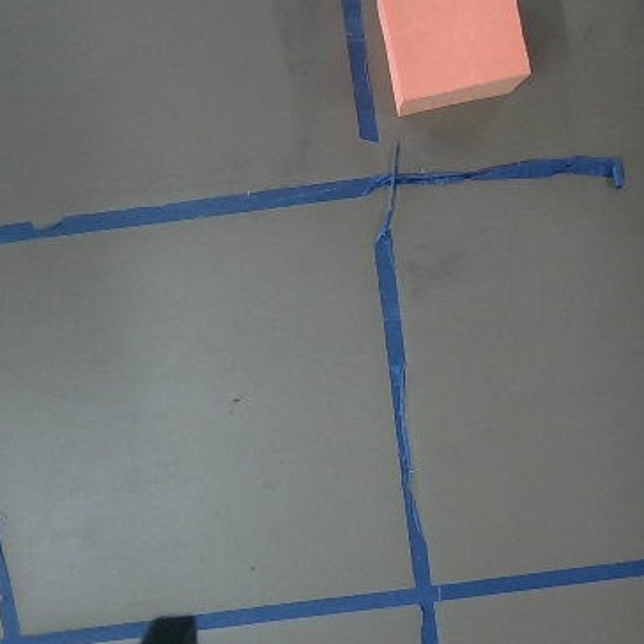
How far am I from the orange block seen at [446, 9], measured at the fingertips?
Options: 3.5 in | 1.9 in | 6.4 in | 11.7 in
11.7 in

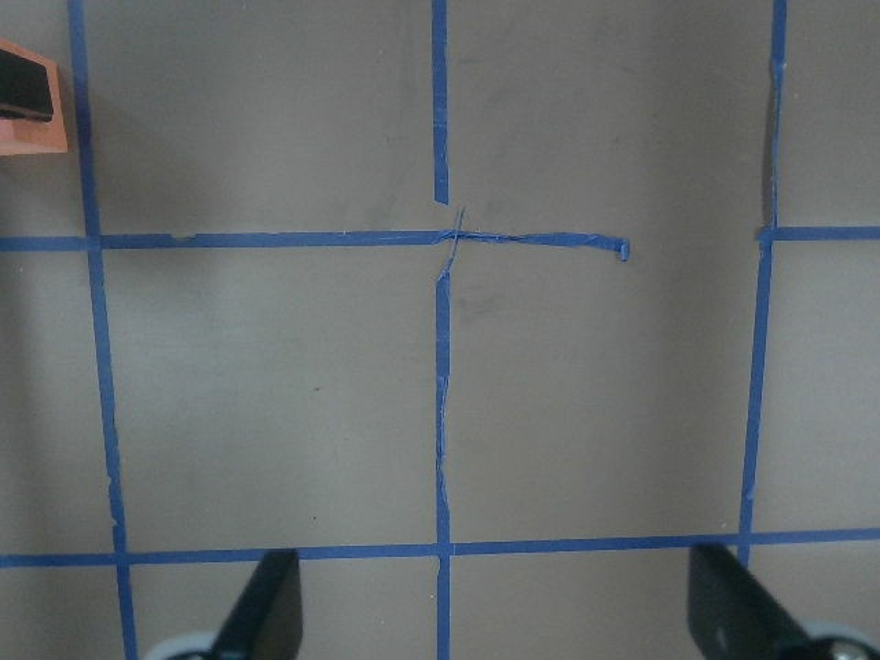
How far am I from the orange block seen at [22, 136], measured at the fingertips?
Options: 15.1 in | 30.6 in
15.1 in

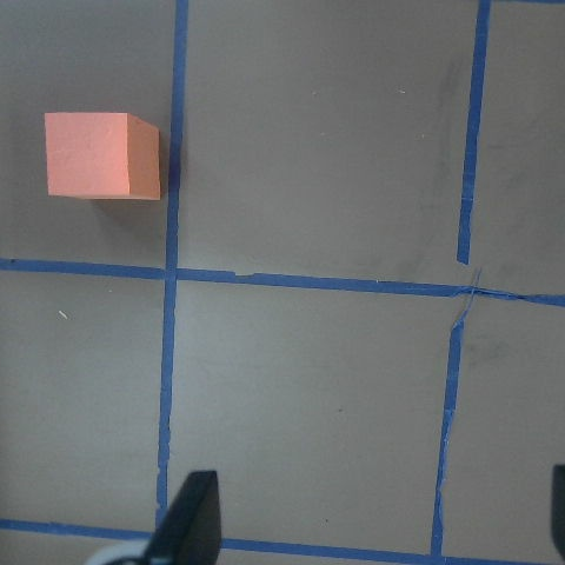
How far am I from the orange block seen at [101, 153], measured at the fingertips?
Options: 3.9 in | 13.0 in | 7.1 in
13.0 in

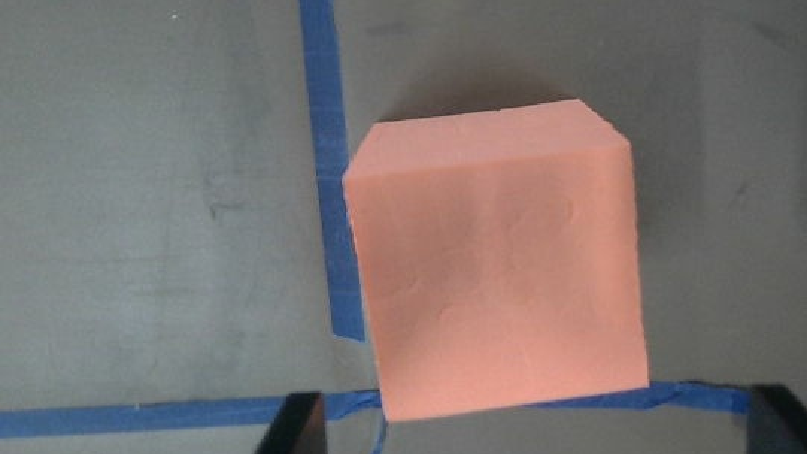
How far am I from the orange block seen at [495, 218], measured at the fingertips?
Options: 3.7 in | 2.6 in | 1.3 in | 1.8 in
1.8 in

